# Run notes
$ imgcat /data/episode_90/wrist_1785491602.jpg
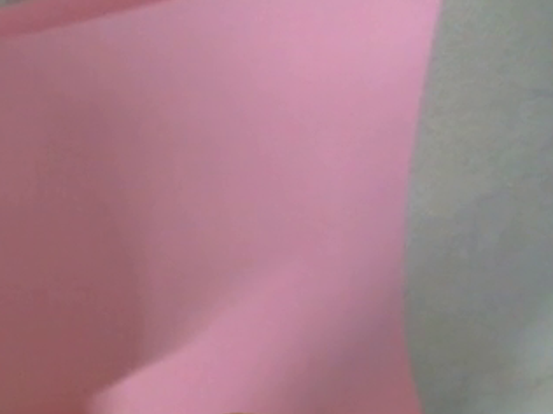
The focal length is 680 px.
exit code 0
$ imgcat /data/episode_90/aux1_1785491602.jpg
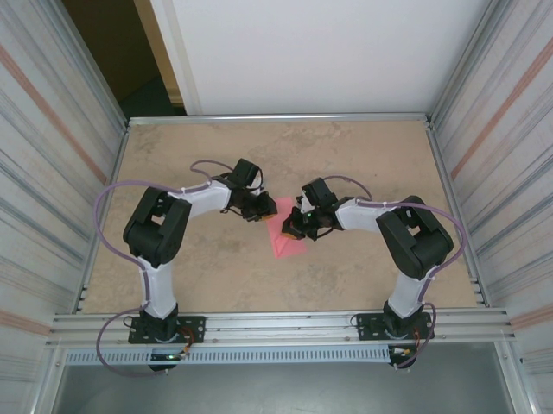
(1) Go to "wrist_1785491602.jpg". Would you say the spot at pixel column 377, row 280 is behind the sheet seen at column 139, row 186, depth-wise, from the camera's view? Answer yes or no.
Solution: yes
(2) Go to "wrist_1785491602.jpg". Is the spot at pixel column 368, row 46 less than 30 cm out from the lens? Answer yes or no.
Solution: yes
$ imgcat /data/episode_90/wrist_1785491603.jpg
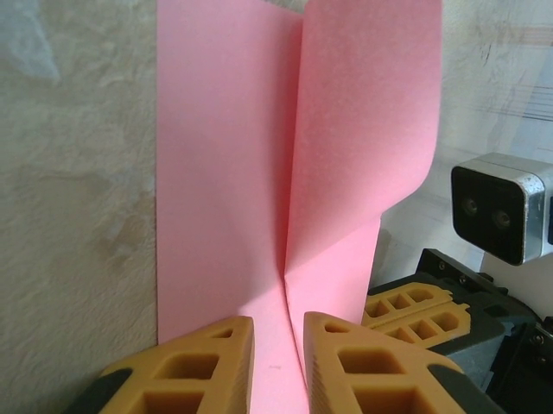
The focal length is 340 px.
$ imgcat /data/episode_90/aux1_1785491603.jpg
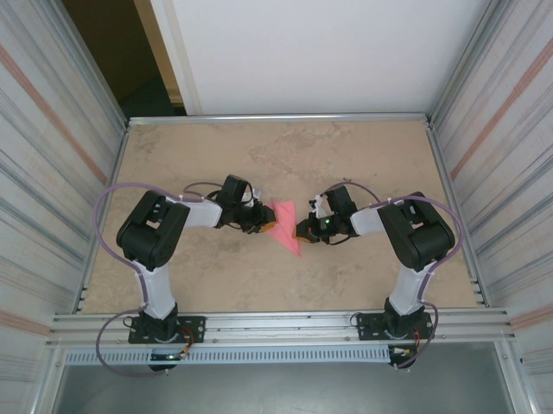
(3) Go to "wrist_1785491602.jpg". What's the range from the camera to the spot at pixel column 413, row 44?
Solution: Measured from the camera, the spot at pixel column 413, row 44 is 12.9 cm away.
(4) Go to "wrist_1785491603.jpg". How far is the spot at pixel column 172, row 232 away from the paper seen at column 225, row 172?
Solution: The distance of the spot at pixel column 172, row 232 from the paper seen at column 225, row 172 is about 1.6 cm.
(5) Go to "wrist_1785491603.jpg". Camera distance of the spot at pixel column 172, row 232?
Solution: The spot at pixel column 172, row 232 sits 6.6 cm from the camera.
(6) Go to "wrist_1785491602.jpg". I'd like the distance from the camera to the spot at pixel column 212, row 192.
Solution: Looking through the camera, the spot at pixel column 212, row 192 is about 10.8 cm away.
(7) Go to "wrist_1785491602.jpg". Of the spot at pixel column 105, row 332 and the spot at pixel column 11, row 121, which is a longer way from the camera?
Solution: Out of the spot at pixel column 105, row 332 and the spot at pixel column 11, row 121, the one further from the camera is the spot at pixel column 105, row 332.
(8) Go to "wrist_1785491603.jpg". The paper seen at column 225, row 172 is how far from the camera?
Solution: The paper seen at column 225, row 172 lies at roughly 7.2 cm from the camera.
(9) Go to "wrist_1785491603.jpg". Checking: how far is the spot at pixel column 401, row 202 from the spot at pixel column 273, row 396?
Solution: In the real scene, the spot at pixel column 401, row 202 and the spot at pixel column 273, row 396 are separated by 11.2 cm, point to point.
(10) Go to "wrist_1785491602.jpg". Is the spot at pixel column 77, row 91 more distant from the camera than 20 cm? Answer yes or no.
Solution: no
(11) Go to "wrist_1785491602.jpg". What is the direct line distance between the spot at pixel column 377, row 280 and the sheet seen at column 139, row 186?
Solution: The 3D distance between the spot at pixel column 377, row 280 and the sheet seen at column 139, row 186 comes to 6.6 cm.
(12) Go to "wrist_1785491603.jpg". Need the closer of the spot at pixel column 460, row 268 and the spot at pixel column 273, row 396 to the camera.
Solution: Comparing the spot at pixel column 460, row 268 with the spot at pixel column 273, row 396, the nearer to the camera is the spot at pixel column 273, row 396.
